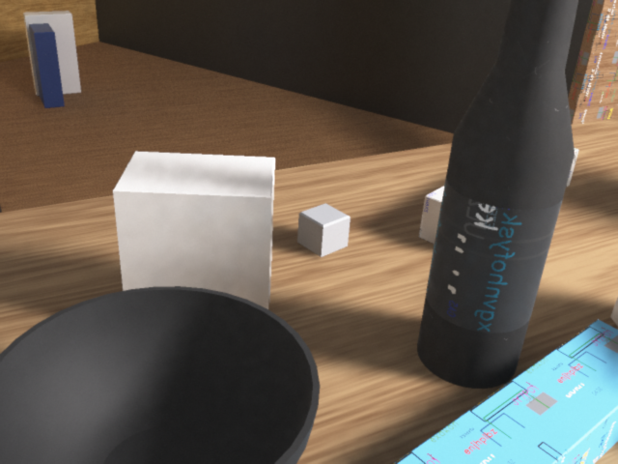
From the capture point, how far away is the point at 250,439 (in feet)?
1.05

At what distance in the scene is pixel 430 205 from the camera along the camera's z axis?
50.6 cm

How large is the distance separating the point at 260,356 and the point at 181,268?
8.2 cm

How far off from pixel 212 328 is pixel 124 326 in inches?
1.79

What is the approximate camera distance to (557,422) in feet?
1.00

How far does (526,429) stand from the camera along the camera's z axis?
0.30 m

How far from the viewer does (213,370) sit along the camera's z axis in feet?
1.13

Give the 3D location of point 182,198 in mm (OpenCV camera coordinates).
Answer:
(-69, -18, 360)

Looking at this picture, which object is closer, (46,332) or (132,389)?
(46,332)

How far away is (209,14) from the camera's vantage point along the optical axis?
386.6 cm

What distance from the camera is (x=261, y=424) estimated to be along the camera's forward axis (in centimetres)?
32.0

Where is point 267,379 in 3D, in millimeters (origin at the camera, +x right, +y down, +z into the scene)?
(-20, 73, 327)

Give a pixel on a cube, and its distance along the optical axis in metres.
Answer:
[323, 229], 0.477 metres

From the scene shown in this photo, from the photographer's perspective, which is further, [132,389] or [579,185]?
[579,185]

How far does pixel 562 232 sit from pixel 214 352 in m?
0.34

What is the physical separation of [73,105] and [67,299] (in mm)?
3166

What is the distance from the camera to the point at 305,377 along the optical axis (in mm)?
299
